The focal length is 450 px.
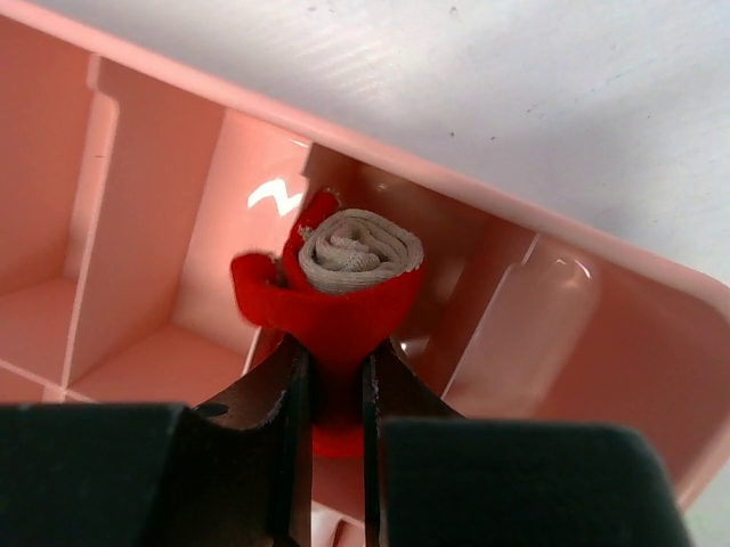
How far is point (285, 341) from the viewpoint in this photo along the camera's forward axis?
0.12 metres

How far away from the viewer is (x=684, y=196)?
166 mm

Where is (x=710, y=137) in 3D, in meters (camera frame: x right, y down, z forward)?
(0.126, -0.050, 0.160)

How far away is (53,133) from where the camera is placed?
182 mm

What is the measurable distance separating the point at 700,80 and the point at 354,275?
0.14 metres

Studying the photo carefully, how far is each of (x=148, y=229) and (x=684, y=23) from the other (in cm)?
20.6

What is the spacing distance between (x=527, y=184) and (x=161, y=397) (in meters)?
0.17

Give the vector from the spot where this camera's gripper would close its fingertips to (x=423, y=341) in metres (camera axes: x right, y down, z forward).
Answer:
(0.033, 0.011, 0.050)

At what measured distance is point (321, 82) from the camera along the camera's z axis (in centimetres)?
17.5

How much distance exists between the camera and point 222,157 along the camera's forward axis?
0.622 feet

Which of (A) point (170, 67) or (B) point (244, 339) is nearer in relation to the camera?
(A) point (170, 67)

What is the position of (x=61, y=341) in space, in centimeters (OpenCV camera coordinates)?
(-12.2, 2.6, 17.9)

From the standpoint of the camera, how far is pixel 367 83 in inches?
6.79

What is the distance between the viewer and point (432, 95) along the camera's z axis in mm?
170

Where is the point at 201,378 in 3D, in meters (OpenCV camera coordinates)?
(-0.070, 0.044, 0.191)

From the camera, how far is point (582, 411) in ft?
0.59

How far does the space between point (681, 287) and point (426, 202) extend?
0.320ft

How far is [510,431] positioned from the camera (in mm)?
33

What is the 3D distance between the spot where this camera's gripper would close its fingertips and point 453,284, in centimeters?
6.1

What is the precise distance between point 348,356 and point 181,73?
3.04 inches

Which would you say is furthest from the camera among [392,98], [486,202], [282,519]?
[392,98]

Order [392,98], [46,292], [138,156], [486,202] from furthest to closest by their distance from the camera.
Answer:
[46,292] > [392,98] > [138,156] > [486,202]

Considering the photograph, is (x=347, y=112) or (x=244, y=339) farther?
(x=244, y=339)

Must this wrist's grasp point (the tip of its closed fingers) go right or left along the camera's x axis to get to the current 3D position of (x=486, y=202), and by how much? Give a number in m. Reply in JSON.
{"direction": "right", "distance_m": 0.034}

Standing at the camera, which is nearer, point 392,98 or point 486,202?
point 486,202

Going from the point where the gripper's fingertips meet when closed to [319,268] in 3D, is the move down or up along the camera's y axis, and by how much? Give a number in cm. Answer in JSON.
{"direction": "up", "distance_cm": 2.0}

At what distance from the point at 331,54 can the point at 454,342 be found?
0.12 m
